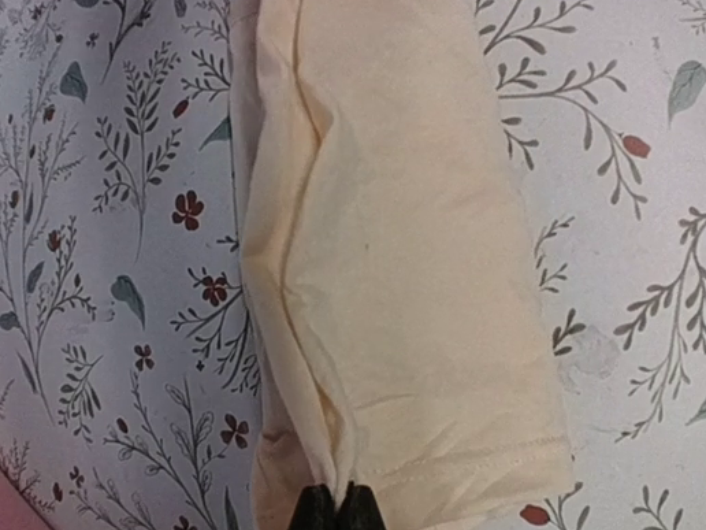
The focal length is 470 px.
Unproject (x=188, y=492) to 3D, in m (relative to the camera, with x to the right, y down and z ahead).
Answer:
(-0.073, 0.101, 0.182)

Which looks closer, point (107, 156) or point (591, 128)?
point (591, 128)

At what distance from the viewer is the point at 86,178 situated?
0.207 metres

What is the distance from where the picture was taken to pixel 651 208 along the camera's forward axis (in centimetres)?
13.5

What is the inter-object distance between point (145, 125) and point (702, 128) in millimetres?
232

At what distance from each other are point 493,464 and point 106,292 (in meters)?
0.180

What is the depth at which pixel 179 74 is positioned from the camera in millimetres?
193

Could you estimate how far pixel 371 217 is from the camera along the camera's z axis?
0.133 m

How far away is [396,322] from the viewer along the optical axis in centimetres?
13.1

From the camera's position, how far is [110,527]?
0.196 meters

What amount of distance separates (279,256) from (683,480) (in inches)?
6.23

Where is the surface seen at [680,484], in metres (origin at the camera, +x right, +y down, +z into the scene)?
(0.118, 0.077, 0.126)

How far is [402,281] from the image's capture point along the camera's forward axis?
0.436 feet

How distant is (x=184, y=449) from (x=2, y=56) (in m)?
0.301

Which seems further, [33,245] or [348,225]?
[33,245]

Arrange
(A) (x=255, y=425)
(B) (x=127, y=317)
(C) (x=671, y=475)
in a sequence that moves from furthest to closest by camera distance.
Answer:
(B) (x=127, y=317) > (A) (x=255, y=425) > (C) (x=671, y=475)

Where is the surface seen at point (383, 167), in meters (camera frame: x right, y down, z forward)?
(0.009, -0.028, 0.134)

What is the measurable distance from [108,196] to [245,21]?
10.4 centimetres

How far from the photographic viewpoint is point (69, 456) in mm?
205

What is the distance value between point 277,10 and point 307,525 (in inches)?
5.91

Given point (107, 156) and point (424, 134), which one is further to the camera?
point (107, 156)

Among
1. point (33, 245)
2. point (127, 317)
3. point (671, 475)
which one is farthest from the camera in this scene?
point (33, 245)

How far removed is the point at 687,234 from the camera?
0.131 meters
